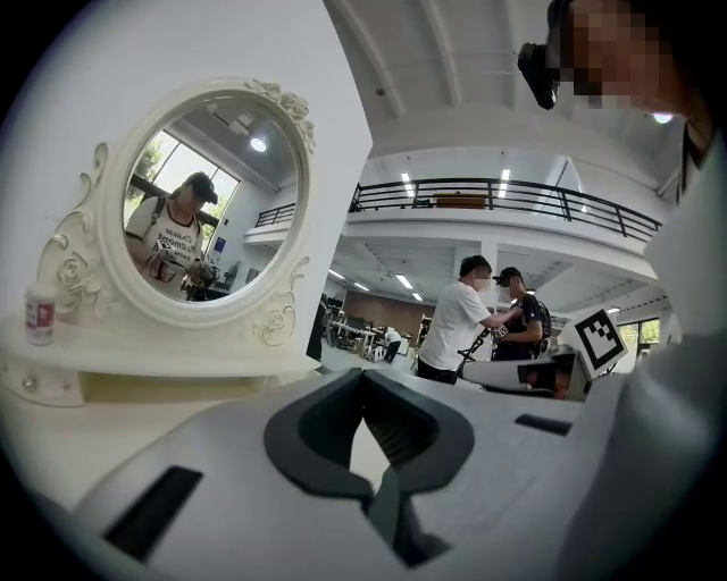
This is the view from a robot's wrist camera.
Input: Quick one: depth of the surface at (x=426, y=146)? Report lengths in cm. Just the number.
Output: 306.4
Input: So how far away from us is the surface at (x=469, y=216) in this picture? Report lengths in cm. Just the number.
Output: 208.3
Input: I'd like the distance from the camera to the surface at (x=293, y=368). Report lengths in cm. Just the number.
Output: 40.5
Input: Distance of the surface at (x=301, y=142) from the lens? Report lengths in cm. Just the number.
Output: 42.5
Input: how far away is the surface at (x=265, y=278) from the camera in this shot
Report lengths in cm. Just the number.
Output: 43.8
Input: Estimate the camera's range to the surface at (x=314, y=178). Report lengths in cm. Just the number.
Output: 49.7
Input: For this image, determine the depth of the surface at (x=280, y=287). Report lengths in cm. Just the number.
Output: 47.3
